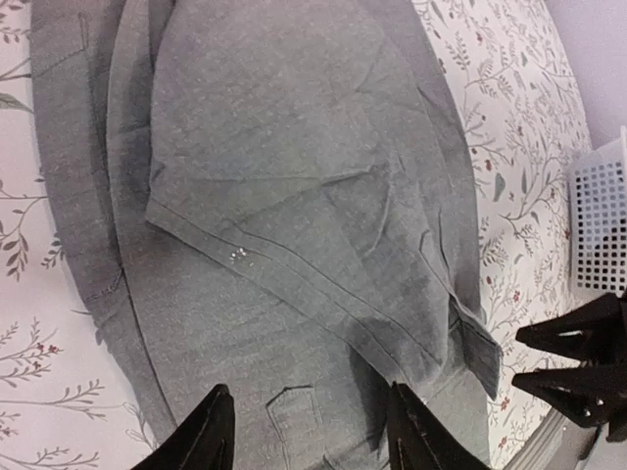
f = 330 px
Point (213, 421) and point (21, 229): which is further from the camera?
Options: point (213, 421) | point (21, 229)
point (21, 229)
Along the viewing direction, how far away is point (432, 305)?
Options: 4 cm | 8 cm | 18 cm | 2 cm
18 cm
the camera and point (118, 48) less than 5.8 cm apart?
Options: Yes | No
No
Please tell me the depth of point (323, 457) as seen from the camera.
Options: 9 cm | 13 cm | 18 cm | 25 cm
18 cm
